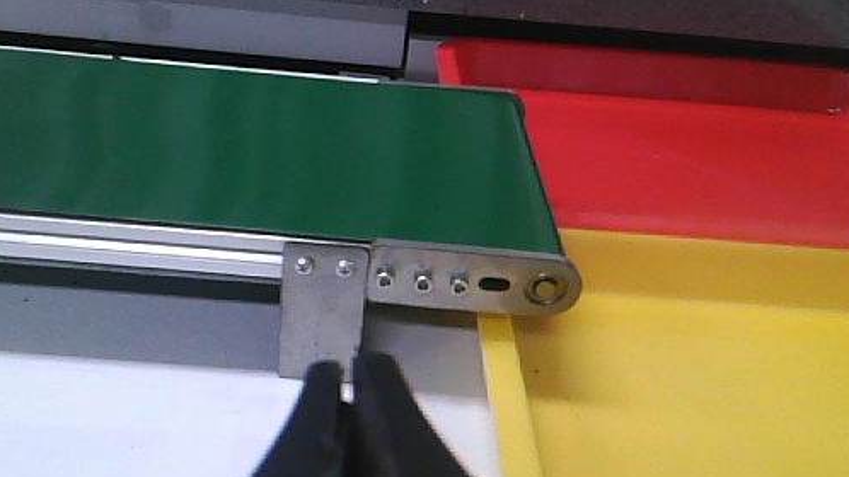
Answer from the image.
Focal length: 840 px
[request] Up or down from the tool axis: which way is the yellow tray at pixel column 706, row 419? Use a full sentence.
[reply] For pointing at the yellow tray at pixel column 706, row 419, the required vertical shift in the tool frame is down.
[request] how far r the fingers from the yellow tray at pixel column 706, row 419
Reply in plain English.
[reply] Straight-line range from the fingertips to the yellow tray at pixel column 706, row 419: 0.276 meters.
